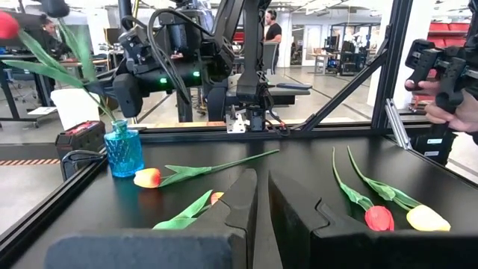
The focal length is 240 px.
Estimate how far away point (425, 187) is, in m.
0.434
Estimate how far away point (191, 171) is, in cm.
47.0
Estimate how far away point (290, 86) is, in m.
1.057
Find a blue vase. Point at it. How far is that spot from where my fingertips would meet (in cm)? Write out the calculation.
Where the fingertips would meet: at (263, 179), depth ≈ 11.0 cm
Blue vase: at (124, 152), depth ≈ 46.1 cm
Ahead = object depth - fingertip depth = 46.1 - 11.0 = 35.1 cm
Right of the fingertips ≈ -23.4 cm
Down from the fingertips ≈ 1.0 cm
Distance = sqrt(ahead^2 + right^2 + down^2) = sqrt(35.1^2 + (-23.4)^2 + 1.0^2) = 42.2 cm
